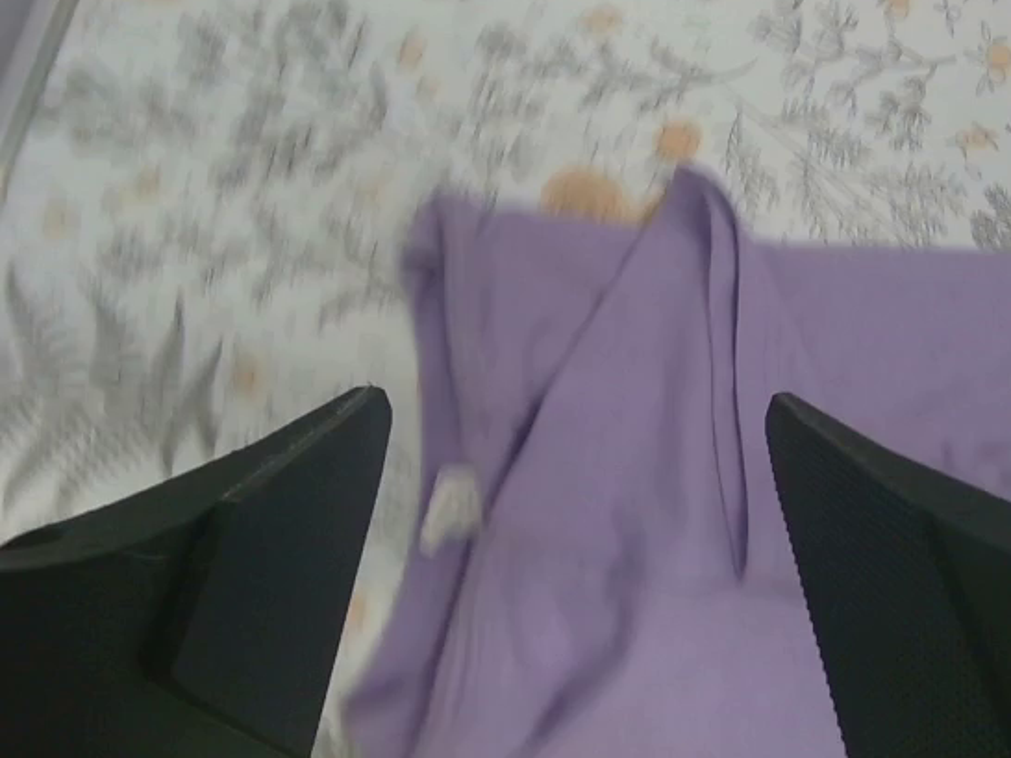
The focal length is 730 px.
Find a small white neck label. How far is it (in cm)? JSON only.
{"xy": [449, 510], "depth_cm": 30.5}
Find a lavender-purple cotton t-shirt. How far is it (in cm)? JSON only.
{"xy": [889, 406], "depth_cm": 32.5}
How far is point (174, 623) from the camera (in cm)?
7.5
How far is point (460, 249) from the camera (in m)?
0.301
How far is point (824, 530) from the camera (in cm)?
11.3
